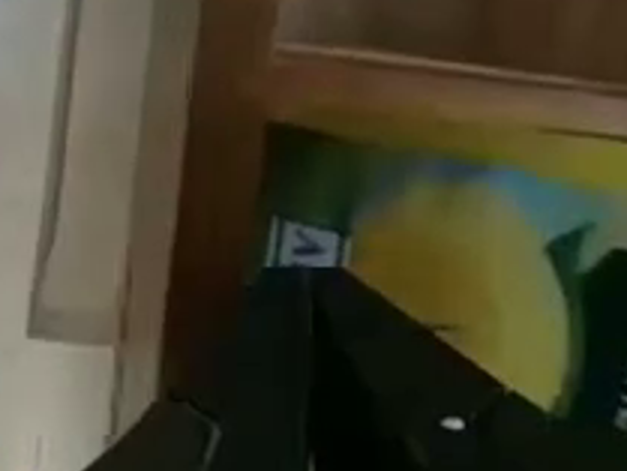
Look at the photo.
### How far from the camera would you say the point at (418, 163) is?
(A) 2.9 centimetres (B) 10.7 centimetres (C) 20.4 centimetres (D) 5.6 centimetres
B

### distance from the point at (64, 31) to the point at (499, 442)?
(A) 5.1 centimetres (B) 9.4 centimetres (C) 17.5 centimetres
B

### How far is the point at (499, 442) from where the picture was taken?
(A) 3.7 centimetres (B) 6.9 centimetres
B

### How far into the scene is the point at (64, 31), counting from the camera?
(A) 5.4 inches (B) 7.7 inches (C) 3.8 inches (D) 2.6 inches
A

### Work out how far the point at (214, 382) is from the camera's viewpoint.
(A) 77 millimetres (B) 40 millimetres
A

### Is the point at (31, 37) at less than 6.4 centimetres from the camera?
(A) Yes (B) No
B

